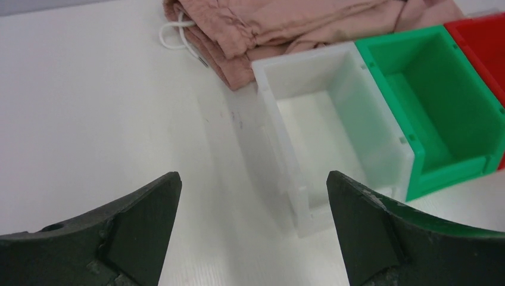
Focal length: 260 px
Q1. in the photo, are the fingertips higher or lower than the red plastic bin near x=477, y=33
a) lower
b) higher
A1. a

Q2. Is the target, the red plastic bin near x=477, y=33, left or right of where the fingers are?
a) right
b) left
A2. a

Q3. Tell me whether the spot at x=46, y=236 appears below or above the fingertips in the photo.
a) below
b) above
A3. a

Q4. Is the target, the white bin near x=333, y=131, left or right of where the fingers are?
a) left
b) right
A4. b

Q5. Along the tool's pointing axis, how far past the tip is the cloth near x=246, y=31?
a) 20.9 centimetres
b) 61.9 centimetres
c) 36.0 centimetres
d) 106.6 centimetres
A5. a

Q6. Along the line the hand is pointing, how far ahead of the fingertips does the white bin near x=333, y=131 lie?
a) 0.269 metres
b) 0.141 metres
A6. b

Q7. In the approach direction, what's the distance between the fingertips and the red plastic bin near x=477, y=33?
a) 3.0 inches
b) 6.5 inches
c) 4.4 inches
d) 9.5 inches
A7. d

